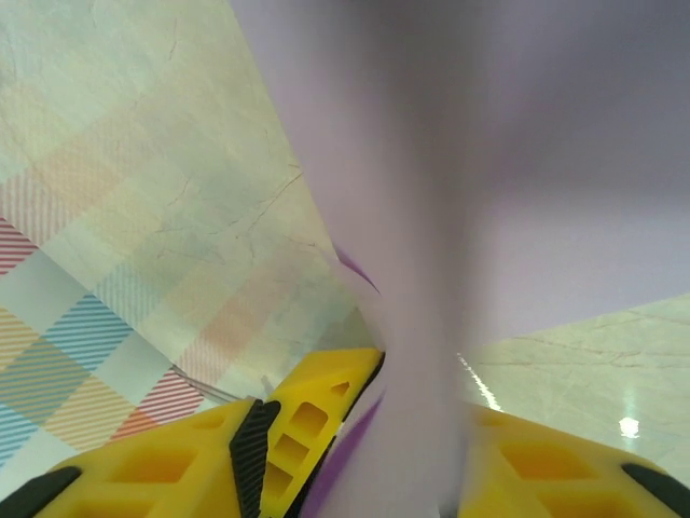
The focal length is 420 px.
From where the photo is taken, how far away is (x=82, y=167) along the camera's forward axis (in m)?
0.239

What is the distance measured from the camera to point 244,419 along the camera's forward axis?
7.9 centimetres

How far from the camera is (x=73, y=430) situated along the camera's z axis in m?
0.586

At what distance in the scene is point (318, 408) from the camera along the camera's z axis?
148 mm

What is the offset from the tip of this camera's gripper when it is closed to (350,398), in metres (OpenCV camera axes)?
(0.002, 0.011, 0.050)

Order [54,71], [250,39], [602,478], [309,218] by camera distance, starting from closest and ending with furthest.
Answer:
[602,478] < [250,39] < [309,218] < [54,71]

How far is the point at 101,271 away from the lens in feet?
1.380

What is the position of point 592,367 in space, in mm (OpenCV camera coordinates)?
(79, 33, 131)

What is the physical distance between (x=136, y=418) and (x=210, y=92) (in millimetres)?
646

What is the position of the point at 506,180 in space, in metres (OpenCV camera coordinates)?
(0.039, -0.019, 0.098)

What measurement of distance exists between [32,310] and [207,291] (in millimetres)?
429

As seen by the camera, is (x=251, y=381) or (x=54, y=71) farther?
(x=251, y=381)

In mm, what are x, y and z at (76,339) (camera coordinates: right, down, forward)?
(-372, 111, 593)

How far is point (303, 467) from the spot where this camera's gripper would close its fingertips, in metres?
0.062

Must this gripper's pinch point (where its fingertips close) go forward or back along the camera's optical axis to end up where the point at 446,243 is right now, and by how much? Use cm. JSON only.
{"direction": "forward", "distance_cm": 3.1}

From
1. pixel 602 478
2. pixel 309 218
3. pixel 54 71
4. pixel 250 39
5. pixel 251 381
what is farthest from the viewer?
pixel 251 381

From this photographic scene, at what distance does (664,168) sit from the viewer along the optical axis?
7.9cm

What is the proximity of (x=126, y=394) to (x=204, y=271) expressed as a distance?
48.6cm

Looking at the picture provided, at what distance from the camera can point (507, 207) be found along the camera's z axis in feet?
0.340

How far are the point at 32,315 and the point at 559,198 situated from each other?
26.08 inches

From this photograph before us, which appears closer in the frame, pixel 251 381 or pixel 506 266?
pixel 506 266

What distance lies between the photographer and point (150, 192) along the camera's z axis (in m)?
0.213

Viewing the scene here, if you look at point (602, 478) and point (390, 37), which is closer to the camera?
point (602, 478)

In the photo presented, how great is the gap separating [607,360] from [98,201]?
0.281 metres

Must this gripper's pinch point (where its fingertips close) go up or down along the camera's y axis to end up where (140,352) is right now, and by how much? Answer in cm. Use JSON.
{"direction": "down", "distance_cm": 10.6}

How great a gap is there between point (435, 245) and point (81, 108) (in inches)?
6.63

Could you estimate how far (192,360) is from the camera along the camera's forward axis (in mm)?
516
